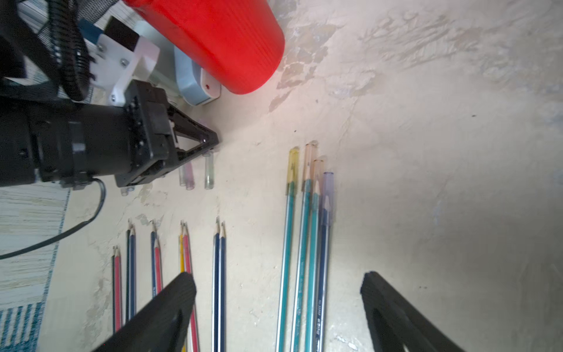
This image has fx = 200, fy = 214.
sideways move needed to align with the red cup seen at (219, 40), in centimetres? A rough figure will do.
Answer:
6 centimetres to the left
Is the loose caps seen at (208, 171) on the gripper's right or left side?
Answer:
Left
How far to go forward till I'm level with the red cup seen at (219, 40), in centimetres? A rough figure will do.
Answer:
Around 18 centimetres
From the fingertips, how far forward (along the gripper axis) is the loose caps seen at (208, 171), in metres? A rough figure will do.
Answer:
Around 0.18 metres
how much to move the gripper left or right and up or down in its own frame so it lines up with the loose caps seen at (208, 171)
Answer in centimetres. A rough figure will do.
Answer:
10 centimetres to the left and 3 centimetres down
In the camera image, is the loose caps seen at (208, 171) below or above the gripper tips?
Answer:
Above
